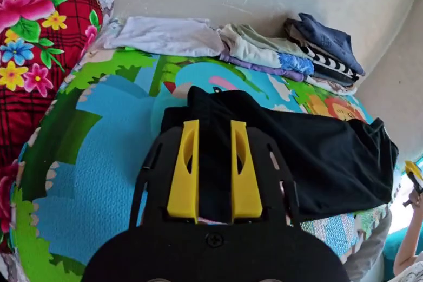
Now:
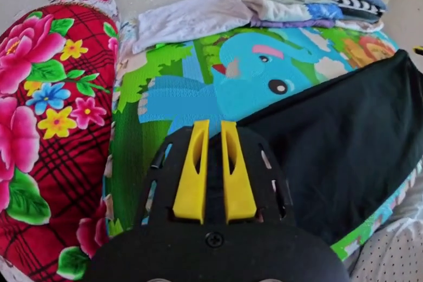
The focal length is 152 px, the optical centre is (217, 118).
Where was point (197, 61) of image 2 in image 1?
[153, 73]
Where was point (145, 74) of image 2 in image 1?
[103, 69]
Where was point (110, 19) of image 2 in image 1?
[100, 9]
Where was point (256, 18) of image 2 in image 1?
[226, 53]
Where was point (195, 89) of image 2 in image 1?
[137, 97]
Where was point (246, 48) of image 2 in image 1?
[205, 76]
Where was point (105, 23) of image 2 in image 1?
[93, 11]
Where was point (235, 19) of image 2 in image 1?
[207, 48]
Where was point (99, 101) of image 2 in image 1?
[51, 74]
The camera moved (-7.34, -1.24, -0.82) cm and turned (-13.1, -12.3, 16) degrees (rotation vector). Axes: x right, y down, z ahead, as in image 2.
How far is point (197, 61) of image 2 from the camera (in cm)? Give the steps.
In image 1: (153, 73)
Lens distortion: too large to triangulate
Depth ≈ 36.7 cm
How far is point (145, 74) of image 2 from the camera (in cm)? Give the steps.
In image 1: (103, 69)
Lens distortion: too large to triangulate
Depth ≈ 35.4 cm
